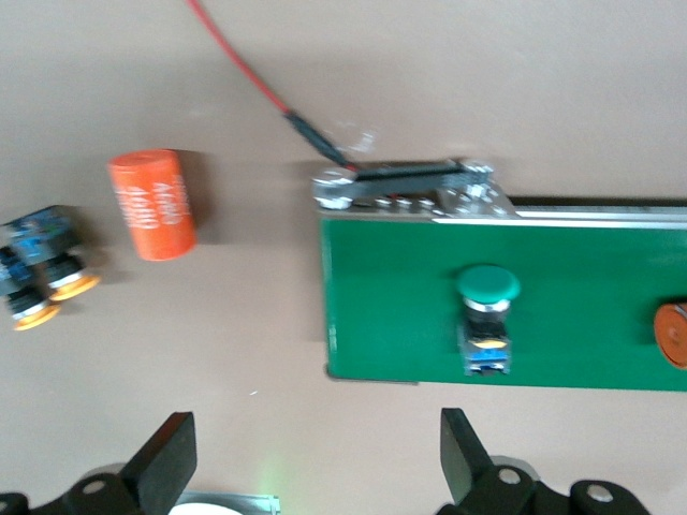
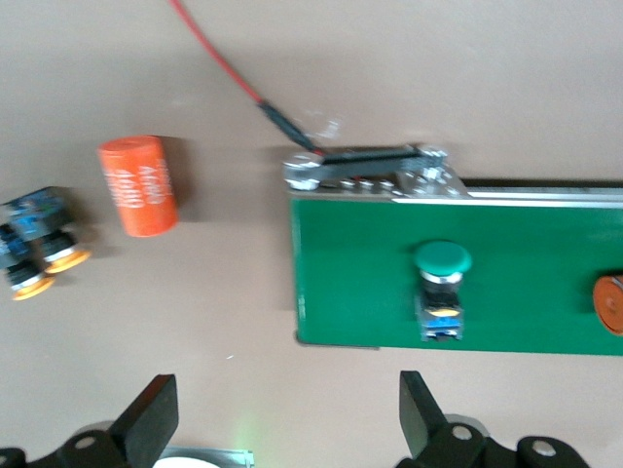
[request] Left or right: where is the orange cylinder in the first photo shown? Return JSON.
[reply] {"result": "left"}
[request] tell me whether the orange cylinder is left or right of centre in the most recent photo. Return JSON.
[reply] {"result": "left"}
